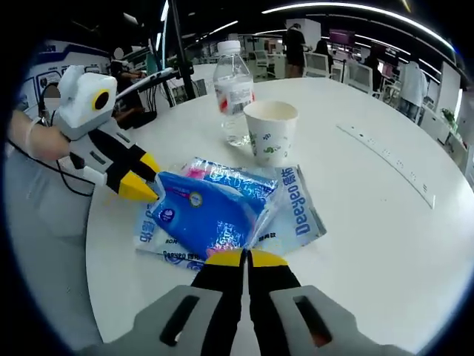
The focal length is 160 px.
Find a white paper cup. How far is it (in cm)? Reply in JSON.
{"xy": [265, 137], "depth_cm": 18.3}
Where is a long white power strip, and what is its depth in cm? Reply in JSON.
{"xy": [359, 135], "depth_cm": 27.2}
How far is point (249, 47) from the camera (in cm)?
400.7
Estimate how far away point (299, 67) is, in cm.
243.8
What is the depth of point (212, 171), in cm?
18.1
